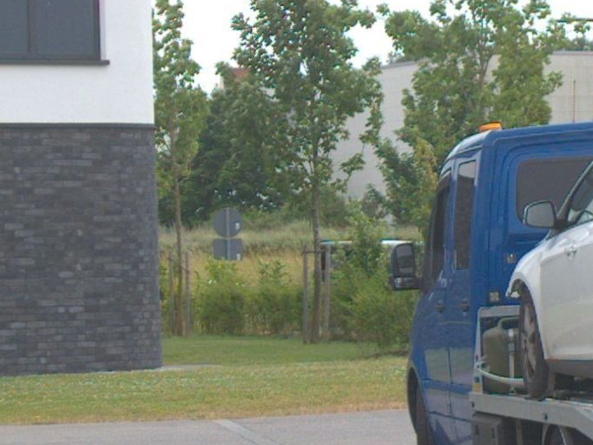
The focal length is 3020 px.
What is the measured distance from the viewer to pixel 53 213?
34746 mm

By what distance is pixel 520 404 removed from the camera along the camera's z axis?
16945 mm

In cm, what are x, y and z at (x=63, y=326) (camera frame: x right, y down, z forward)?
(-270, 119, 3477)

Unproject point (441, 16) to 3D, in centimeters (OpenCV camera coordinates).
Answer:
(185, -262, 3877)

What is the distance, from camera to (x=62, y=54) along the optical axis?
35.0 metres

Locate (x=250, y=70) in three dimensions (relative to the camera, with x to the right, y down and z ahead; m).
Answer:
(-0.69, -2.28, 45.40)

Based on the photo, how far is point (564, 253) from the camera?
17776 mm

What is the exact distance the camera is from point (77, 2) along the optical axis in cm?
3537

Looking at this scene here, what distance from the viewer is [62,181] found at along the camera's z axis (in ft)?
114

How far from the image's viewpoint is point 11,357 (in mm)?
34439

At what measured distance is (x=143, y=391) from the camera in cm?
2961

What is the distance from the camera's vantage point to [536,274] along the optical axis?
17.8 metres
